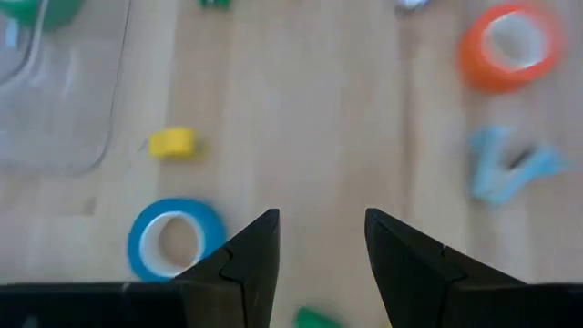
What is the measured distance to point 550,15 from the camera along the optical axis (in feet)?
0.790

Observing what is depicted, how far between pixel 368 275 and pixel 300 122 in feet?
0.409

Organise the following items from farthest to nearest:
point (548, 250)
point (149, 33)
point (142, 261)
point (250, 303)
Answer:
point (149, 33), point (548, 250), point (142, 261), point (250, 303)

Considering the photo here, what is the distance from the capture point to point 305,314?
0.205 metres

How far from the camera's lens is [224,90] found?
23.7cm

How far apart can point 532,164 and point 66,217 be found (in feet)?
1.126

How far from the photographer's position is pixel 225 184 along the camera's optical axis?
8.84 inches

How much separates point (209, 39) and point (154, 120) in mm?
81

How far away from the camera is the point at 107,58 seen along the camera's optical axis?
0.797 ft

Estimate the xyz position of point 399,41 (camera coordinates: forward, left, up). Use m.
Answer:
(0.240, -0.086, 0.103)

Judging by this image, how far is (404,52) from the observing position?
0.238 meters

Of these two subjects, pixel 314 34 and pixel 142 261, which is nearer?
pixel 142 261

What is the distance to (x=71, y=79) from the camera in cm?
24.0

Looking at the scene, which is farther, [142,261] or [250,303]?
[142,261]

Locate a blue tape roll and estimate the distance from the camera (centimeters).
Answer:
(173, 239), 20.2 centimeters

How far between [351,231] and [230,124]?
12.4 cm

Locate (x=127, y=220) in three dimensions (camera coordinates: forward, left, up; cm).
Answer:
(22.2, 12.6, -4.0)

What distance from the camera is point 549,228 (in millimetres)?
214
